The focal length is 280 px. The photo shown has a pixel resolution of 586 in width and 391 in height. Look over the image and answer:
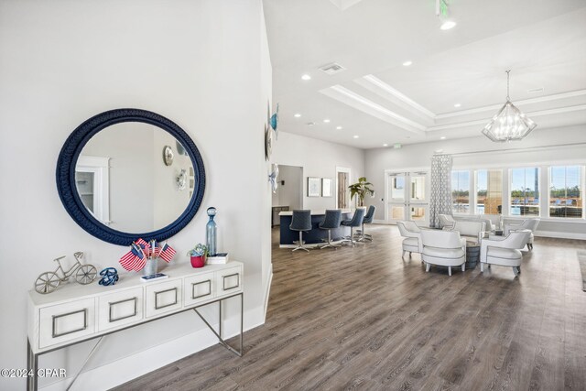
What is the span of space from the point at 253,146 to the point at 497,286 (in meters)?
4.07

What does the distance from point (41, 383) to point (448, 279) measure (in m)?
4.82

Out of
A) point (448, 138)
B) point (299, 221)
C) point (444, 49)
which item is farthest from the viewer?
point (448, 138)

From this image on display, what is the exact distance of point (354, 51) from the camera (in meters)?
3.78

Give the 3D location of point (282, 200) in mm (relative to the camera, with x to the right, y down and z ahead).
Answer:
(-427, 186, 11359)

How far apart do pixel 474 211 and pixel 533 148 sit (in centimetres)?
259

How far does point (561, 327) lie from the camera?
2.85 metres

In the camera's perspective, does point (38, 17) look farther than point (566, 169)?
No

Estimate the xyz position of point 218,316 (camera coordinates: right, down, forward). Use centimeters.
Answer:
(-68, 110, 256)

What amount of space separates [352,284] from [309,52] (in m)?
3.36

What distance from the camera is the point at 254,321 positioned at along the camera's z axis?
9.23ft

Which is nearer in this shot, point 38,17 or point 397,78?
point 38,17

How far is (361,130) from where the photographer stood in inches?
347

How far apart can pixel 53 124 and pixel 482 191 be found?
11.4 meters

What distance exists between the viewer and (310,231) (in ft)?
22.9

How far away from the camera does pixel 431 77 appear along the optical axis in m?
5.47

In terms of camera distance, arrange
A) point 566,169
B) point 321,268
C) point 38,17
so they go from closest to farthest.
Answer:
point 38,17
point 321,268
point 566,169

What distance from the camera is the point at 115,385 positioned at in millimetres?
1983

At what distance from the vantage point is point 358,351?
2422mm

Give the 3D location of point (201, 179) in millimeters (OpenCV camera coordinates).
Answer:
(-795, -136, 2445)

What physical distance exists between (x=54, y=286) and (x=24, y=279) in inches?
7.4

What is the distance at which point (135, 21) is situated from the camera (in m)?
2.11

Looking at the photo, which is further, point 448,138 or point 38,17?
point 448,138
